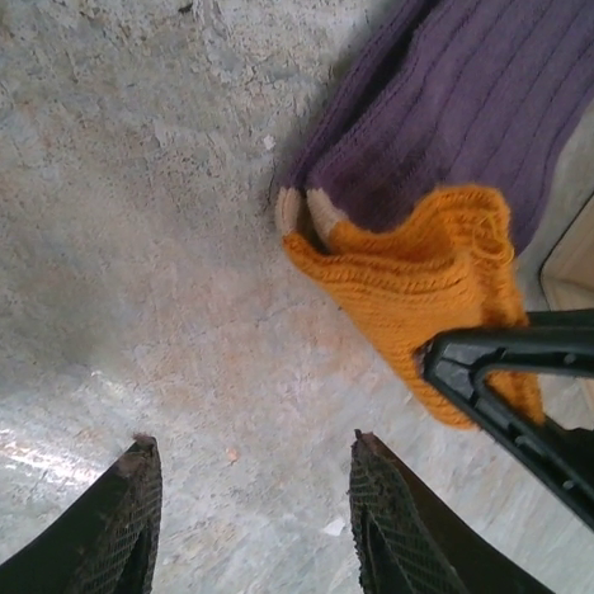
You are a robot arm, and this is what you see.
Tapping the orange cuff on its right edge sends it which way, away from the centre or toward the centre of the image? Toward the centre
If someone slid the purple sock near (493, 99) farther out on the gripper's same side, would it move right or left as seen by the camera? Right
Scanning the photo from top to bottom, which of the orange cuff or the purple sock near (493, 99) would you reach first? The purple sock
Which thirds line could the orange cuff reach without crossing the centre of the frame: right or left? Right
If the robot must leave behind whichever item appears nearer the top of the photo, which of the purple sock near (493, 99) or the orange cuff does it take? The orange cuff
